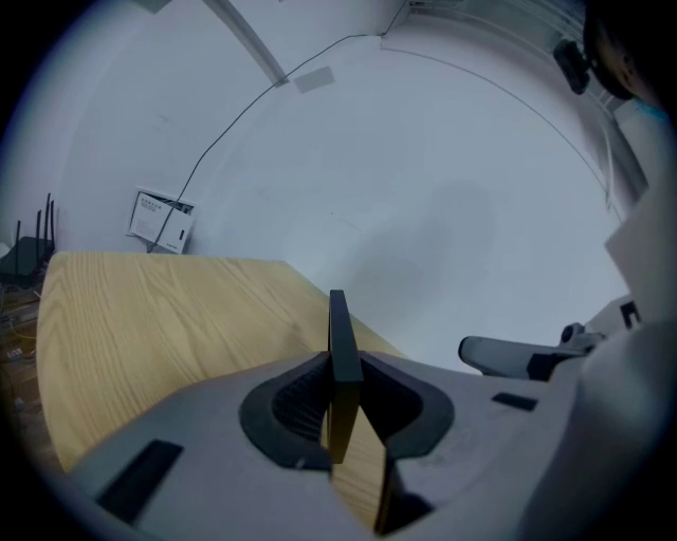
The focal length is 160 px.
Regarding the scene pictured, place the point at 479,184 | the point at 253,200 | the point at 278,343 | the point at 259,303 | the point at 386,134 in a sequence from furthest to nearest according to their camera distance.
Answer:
1. the point at 253,200
2. the point at 386,134
3. the point at 479,184
4. the point at 259,303
5. the point at 278,343

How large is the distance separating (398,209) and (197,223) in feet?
3.146

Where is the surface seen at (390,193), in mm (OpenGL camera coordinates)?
(165, 251, -483)

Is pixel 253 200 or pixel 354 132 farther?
pixel 253 200

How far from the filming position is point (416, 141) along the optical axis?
1.488 ft

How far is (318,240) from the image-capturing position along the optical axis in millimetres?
546

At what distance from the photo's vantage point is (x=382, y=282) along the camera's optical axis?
496 millimetres

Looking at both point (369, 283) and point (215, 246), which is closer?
point (369, 283)

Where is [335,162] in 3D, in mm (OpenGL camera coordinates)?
(-19, 403, -528)

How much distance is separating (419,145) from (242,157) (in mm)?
808

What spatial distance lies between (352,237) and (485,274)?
454 mm

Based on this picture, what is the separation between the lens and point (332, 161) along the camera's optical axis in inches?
20.89

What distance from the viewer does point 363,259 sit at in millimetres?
510

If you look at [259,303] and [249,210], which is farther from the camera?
[249,210]

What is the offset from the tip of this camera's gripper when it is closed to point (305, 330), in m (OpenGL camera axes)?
(-0.080, -0.069, -0.197)

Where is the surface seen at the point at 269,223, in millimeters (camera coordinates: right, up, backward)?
(-289, 188, -599)

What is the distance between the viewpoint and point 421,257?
464 mm

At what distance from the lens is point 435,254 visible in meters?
0.453

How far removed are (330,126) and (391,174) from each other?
0.356 metres

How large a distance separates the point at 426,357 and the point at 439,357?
4.5cm

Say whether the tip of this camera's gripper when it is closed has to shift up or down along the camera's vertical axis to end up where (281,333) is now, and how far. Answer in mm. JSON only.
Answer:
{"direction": "down", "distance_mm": 58}

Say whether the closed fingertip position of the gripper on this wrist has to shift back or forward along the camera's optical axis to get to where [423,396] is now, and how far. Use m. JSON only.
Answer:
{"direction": "back", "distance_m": 0.061}

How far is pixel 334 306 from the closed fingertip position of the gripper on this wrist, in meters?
0.038

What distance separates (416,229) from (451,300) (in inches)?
9.90

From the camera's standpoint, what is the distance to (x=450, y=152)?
1.393ft

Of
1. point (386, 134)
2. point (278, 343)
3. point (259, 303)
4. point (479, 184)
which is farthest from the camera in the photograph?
point (386, 134)

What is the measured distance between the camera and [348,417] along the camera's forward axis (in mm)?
83
